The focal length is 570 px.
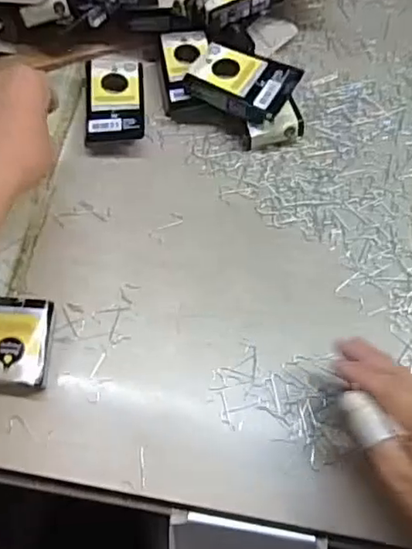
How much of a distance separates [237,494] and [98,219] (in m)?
0.274

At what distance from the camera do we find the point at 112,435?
0.427m

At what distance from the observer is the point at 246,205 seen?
54.8cm

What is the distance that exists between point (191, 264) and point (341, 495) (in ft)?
0.753

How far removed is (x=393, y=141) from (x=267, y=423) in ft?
1.037

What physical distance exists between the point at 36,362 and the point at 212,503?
17.5 cm

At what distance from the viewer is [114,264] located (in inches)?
20.03

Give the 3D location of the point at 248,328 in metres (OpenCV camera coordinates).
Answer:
(0.036, 0.046, 0.483)

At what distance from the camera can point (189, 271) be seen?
0.509 meters

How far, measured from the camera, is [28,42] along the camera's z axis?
629mm

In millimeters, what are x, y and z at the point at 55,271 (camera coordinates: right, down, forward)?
(-132, -2, 501)

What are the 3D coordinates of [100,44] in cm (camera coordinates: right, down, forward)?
(-11.1, -23.4, 63.8)

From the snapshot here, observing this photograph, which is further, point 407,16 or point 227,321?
point 407,16

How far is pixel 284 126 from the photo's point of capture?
569 millimetres

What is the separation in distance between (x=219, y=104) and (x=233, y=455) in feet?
1.085

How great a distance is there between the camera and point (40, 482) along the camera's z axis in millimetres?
406

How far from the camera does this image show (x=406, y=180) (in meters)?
0.571

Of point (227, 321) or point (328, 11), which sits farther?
point (328, 11)

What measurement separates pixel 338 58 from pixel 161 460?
1.525ft

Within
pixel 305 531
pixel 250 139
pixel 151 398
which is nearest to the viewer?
pixel 305 531

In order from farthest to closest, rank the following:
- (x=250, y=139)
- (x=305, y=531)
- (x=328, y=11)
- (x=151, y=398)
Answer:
1. (x=328, y=11)
2. (x=250, y=139)
3. (x=151, y=398)
4. (x=305, y=531)

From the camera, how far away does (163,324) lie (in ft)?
1.574

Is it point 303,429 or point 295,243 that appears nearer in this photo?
point 303,429
